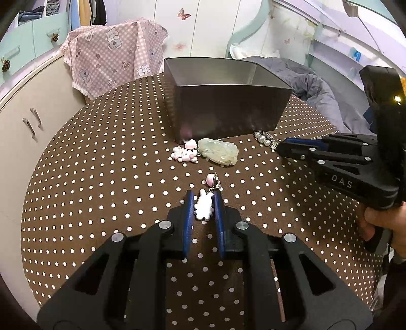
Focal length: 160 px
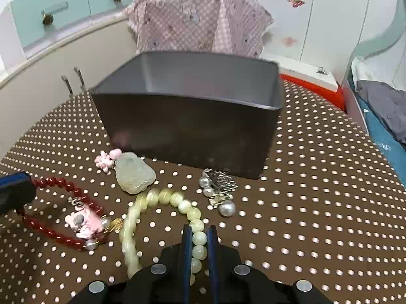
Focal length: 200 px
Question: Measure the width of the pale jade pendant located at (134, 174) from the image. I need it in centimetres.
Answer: 2.9

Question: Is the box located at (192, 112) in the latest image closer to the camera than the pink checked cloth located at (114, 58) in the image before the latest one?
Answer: Yes.

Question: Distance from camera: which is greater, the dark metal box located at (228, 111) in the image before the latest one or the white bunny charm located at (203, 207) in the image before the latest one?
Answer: dark metal box

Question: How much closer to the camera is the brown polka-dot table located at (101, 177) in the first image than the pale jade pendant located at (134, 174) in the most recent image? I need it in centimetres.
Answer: 3.2

